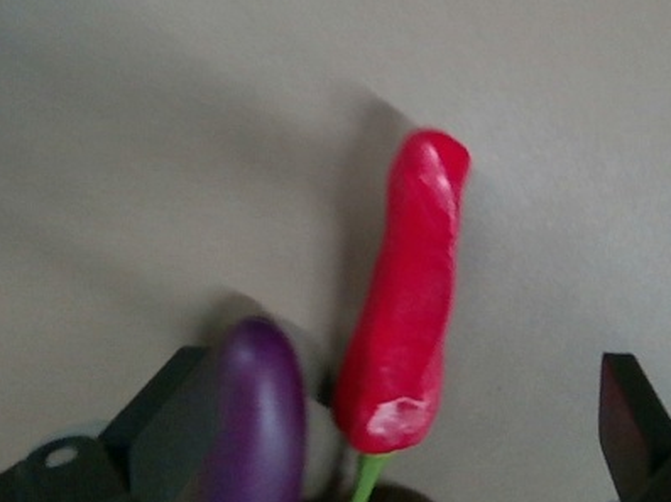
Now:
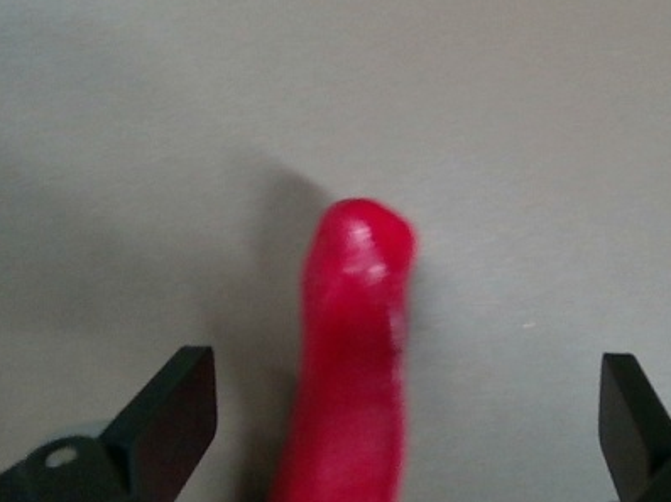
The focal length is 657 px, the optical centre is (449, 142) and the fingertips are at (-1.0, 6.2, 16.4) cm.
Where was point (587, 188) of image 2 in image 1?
[611, 126]
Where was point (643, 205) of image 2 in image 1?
[655, 141]
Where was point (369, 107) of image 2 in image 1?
[441, 54]
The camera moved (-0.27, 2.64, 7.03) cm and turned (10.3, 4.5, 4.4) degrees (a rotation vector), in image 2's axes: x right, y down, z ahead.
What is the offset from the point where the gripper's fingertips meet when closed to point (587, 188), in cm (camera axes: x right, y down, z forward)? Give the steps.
In image 1: (611, 126)
Lens distortion: small
With the camera's turn undone = (611, 126) rotated by (-10.3, -4.5, -4.4) degrees = (561, 234)
Disparity in y = 234 - 188 = 46 px
Pixels from centre = 234 - 142 = 92 px
Depth = (focal length · move down - pixels from centre · move ahead) / disparity = (657 · 2.64 - 92 · 7.03) / 46 = (1734.48 - 646.76) / 46 = 1087.72 / 46 = 23.6 cm
Right of the camera = (x - centre x) · depth / focal length = (587 - 449) · 23.6 / 657 = 5.0 cm
Down from the camera = (y - centre y) · depth / focal length = (188 - 142) · 23.6 / 657 = 1.7 cm
From the fingertips = (right, down, depth) - fingertips = (5.0, 1.7, 23.6) - (-1.0, 6.2, 16.4) = (6.0, -4.5, 7.2) cm
Between the fingers? no
